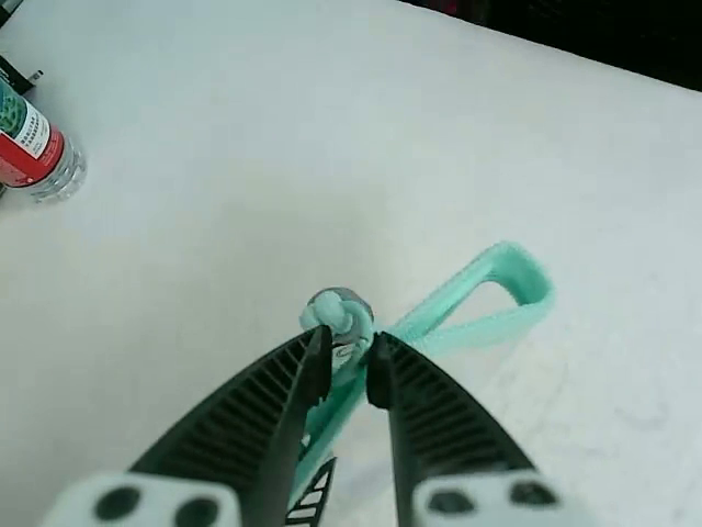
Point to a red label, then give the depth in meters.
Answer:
(33, 148), 0.360 meters

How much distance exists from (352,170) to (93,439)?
0.874ft

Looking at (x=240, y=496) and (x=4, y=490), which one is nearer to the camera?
(x=240, y=496)

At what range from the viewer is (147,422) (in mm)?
342

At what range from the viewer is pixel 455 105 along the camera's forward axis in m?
0.391

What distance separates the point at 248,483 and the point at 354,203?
1.005 ft

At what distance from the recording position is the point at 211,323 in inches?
14.14

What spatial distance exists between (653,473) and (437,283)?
174mm

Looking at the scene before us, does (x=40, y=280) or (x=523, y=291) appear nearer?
(x=523, y=291)

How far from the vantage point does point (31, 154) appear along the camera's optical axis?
0.359 metres

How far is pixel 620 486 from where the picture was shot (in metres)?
0.299

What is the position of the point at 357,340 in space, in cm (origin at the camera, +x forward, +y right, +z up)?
(15.1, -0.1, -2.4)

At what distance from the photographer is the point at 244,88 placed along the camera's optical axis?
421 mm

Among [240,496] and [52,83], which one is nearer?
[240,496]

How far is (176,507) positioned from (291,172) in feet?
1.110

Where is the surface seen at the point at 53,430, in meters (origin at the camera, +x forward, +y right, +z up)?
(0.348, -0.215, -0.117)

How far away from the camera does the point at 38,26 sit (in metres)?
0.471

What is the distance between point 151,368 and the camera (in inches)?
13.92
